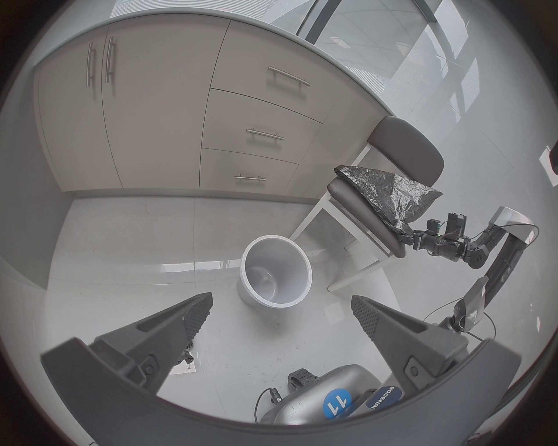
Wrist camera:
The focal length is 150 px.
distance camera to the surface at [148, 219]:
23 in
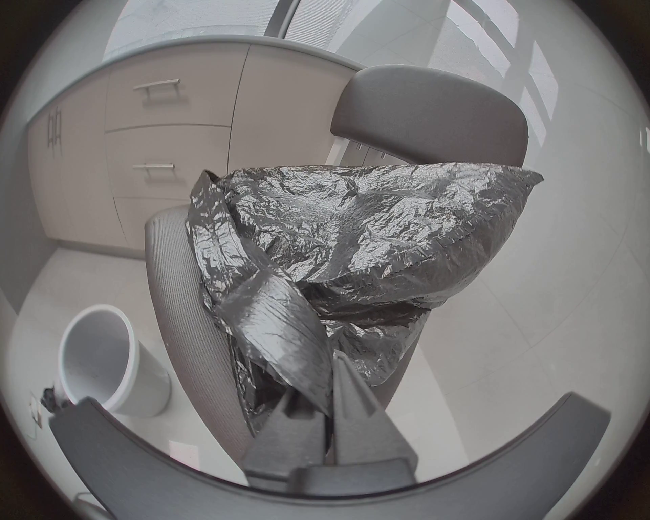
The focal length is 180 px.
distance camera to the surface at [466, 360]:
19 in
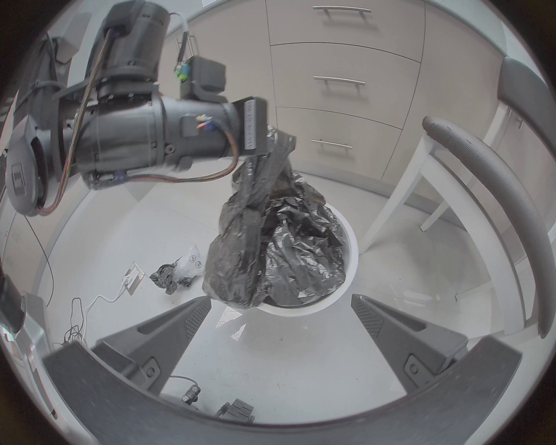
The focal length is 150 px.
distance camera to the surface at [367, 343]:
13 in
